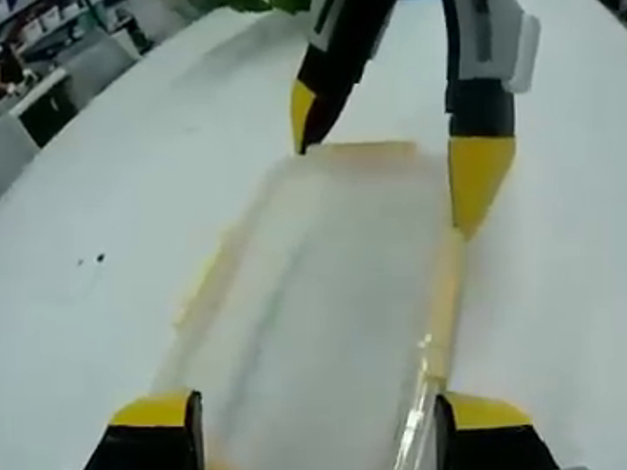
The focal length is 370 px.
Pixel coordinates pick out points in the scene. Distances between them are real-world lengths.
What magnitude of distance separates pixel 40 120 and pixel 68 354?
312.9 centimetres

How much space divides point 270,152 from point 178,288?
16.0 cm

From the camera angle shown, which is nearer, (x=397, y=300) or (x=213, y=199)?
(x=397, y=300)

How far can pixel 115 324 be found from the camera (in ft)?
0.871

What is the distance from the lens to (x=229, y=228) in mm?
293

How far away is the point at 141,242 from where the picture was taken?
0.325 metres

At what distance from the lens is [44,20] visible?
3.092 meters

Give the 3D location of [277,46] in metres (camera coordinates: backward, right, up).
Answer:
(-0.583, -0.063, 0.328)

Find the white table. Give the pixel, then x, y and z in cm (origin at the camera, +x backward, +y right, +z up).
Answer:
(622, 291), at (-16.0, 18.2, -3.5)

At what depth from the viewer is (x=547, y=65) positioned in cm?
32.7

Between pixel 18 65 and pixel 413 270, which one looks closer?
pixel 413 270

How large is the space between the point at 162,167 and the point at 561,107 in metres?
0.436

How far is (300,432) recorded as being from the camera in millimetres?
160

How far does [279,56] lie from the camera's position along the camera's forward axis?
1.784 ft

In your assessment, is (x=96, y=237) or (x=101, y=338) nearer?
(x=101, y=338)

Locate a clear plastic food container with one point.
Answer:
(316,328)

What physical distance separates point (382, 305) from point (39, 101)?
327.8 centimetres

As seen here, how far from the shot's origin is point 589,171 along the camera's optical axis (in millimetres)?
222

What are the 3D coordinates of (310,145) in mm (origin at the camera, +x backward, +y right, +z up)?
(-225, -2, 56)
